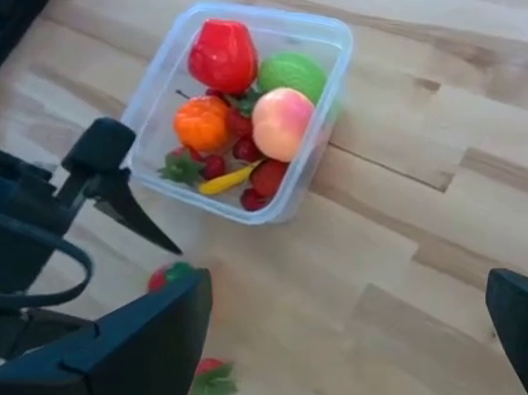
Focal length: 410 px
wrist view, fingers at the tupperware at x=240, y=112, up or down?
up

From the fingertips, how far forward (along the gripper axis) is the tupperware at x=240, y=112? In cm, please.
26.6

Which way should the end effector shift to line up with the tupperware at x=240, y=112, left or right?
left

